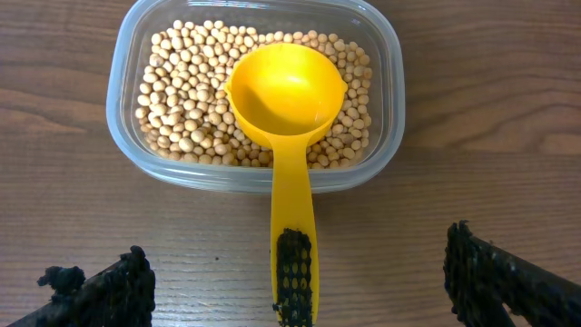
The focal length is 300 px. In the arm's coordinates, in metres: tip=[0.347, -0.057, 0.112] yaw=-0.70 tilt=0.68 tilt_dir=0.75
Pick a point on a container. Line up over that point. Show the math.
Container: at (346, 17)
Spot straight below the gripper: (278, 260)
Error right in the image ≈ 0.042 m
Error up in the image ≈ 0.143 m
Image right, in the arm's axes = (cos(yaw), sin(yaw)) = (cos(-0.70), sin(-0.70)) = (0.765, -0.644)
Image up, in the arm's axes = (-sin(yaw), cos(yaw)) = (0.644, 0.765)
Move = error right · image right + error up · image up = 0.042 · (0.765, -0.644) + 0.143 · (0.644, 0.765) = (0.124, 0.082) m
Goal = tip + move = (0.347, -0.057) + (0.124, 0.082) = (0.471, 0.025) m
Distance to move = √(0.124² + 0.082²) = 0.149 m
Already lined up (within 0.02 m)? 0.149 ≥ 0.02, so no
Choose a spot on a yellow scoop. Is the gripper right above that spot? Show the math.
Yellow scoop: at (285, 86)
Spot straight below the gripper: (278, 260)
Error right in the image ≈ 0.005 m
Error up in the image ≈ 0.103 m
Image right, in the arm's axes = (cos(yaw), sin(yaw)) = (cos(-0.70), sin(-0.70)) = (0.765, -0.644)
Image up, in the arm's axes = (-sin(yaw), cos(yaw)) = (0.644, 0.765)
Move = error right · image right + error up · image up = 0.005 · (0.765, -0.644) + 0.103 · (0.644, 0.765) = (0.070, 0.076) m
Goal = tip + move = (0.347, -0.057) + (0.070, 0.076) = (0.417, 0.019) m
Distance to move = √(0.070² + 0.076²) = 0.103 m
Lined up (within 0.02 m)? 0.103 ≥ 0.02, so no
